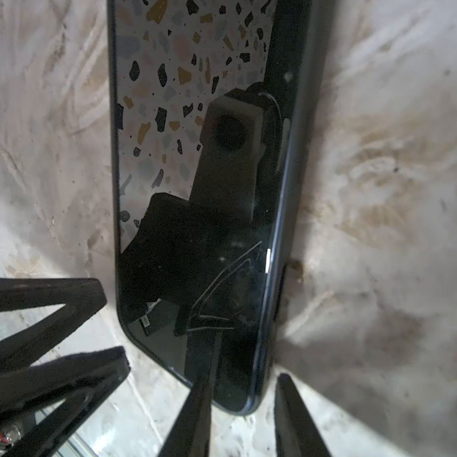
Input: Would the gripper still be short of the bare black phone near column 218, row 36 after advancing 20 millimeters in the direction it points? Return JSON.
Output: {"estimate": true}
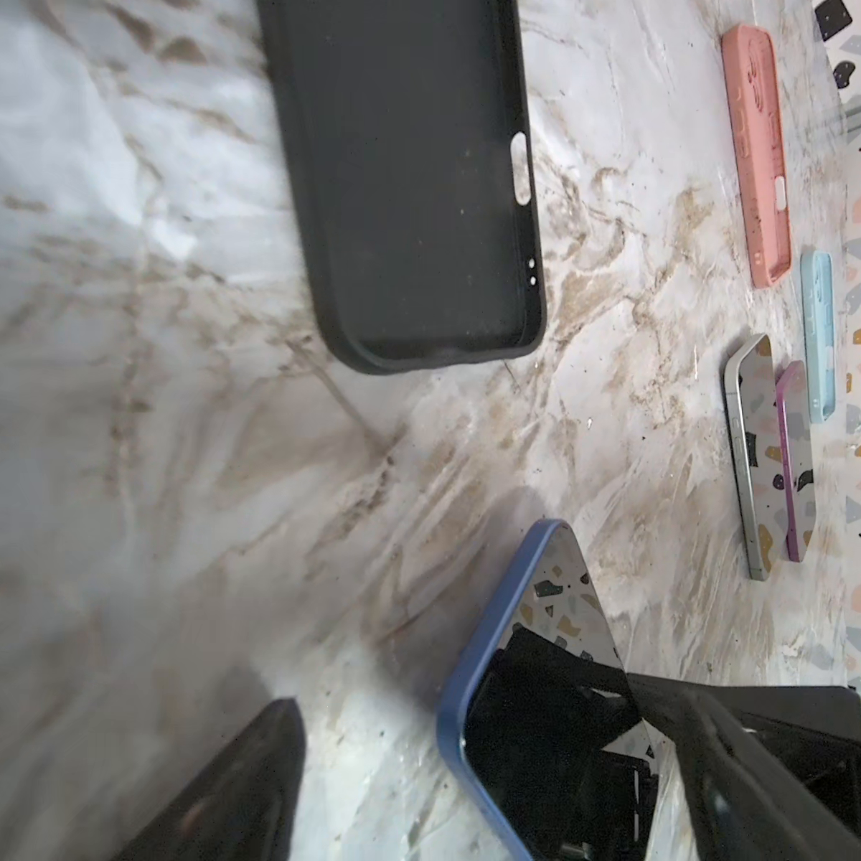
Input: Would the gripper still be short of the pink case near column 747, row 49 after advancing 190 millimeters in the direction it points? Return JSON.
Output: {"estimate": true}
